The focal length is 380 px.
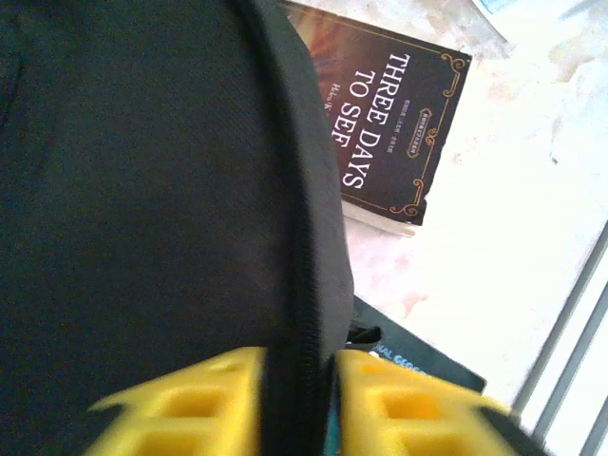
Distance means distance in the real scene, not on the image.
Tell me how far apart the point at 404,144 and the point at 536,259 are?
0.385ft

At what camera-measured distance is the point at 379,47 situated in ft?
0.896

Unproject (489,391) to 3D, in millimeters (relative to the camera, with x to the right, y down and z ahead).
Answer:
(123, 103, 238)

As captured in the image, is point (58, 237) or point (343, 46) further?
point (343, 46)

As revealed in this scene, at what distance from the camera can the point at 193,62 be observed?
0.423 feet

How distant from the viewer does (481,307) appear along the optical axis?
0.806 feet

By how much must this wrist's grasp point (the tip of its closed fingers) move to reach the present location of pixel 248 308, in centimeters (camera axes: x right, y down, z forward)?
(-1.4, -1.3, 0.9)

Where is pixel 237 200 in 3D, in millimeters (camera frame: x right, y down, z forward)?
(-18, -9, 112)

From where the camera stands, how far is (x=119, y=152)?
0.441 ft

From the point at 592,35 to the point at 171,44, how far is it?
1.005ft

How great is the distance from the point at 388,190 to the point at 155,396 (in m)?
0.207

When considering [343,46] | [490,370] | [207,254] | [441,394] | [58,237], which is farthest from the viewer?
[343,46]

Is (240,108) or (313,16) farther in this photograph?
(313,16)

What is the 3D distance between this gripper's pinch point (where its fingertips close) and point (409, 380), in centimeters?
3.0

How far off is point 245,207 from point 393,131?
7.07 inches

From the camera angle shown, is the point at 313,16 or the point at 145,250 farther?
the point at 313,16

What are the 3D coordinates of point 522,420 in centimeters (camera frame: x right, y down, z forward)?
(14.2, 11.9, 23.3)

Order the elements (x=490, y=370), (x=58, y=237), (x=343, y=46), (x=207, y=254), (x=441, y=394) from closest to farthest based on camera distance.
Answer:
(x=441, y=394), (x=207, y=254), (x=58, y=237), (x=490, y=370), (x=343, y=46)

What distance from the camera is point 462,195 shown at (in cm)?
25.9

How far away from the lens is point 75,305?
5.03 inches

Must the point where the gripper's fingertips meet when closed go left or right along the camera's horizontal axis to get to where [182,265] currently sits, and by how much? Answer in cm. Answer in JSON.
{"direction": "left", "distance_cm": 3.7}

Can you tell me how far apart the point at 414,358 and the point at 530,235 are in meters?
0.115

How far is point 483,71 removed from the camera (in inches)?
10.75

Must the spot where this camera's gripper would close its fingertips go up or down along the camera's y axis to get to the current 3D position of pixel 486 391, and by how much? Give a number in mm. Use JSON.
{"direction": "down", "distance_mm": 69}

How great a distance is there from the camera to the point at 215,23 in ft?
0.420

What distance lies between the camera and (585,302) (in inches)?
9.49

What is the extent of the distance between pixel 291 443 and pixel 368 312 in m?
0.171
